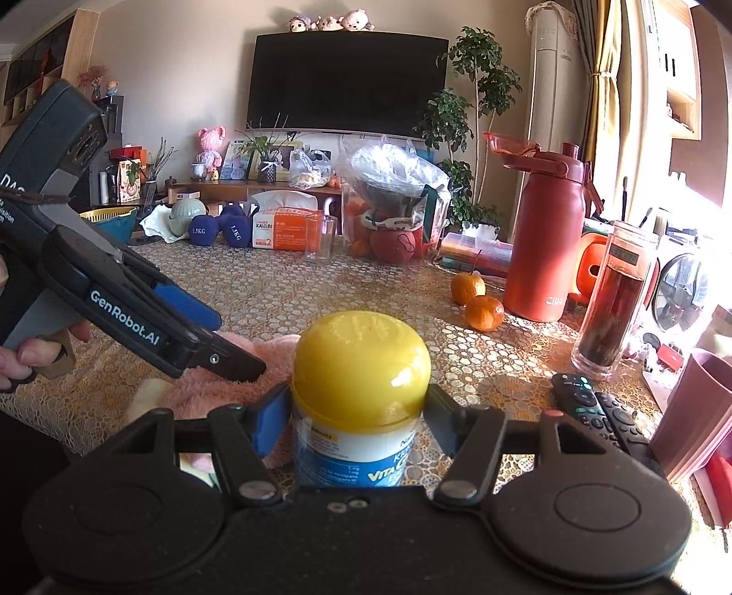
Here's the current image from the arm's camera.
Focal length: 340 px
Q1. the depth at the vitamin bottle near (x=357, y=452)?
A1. Close to 0.115 m.

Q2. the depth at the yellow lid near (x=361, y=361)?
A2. Close to 0.112 m.

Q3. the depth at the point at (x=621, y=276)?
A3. Close to 0.277 m.

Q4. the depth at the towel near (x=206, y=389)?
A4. Close to 0.172 m.

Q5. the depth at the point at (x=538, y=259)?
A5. Close to 0.420 m.

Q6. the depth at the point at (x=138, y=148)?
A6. Close to 1.985 m.

